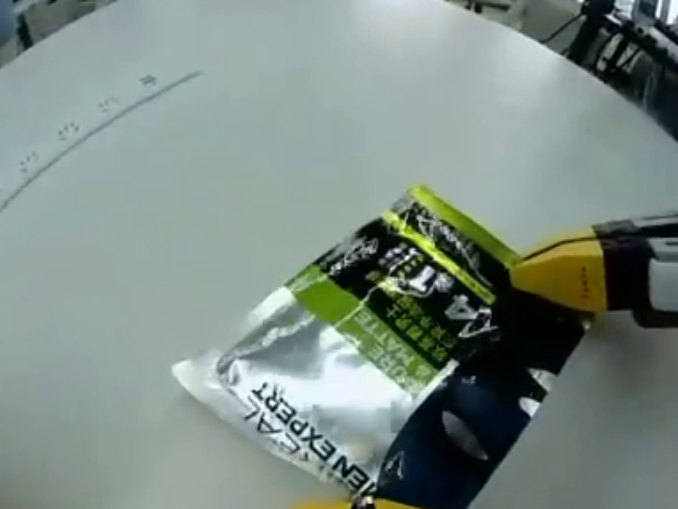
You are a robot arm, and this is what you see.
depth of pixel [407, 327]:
15.4 centimetres
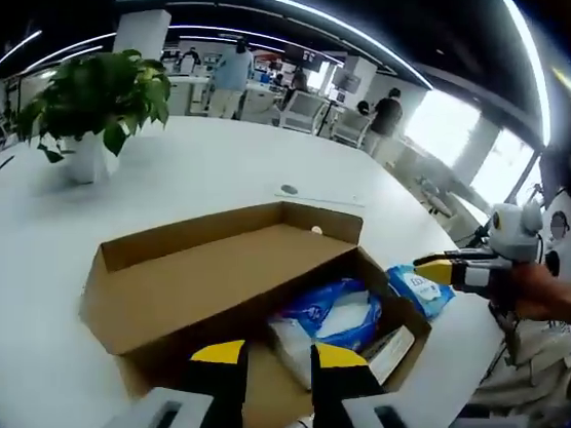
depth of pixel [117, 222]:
28.2 centimetres
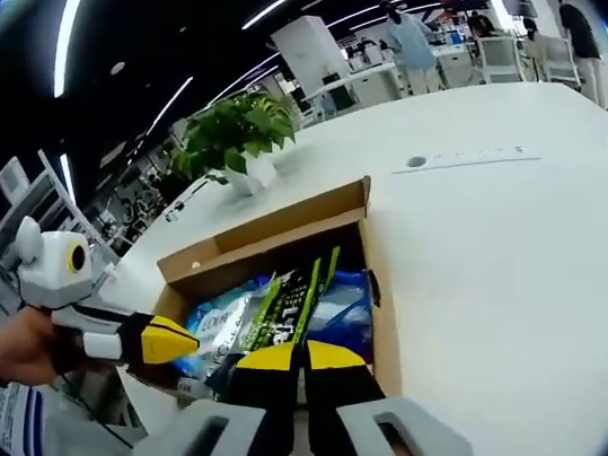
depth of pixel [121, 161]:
456.7 centimetres
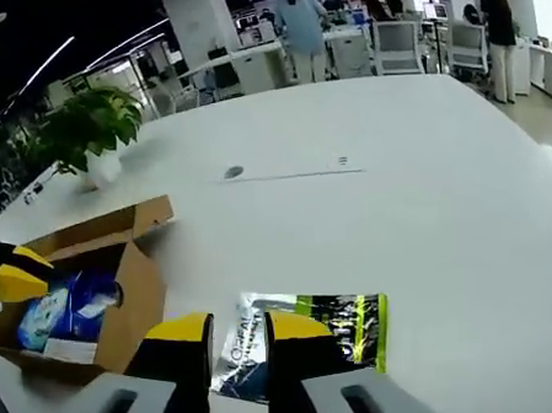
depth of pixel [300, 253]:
31.1 centimetres
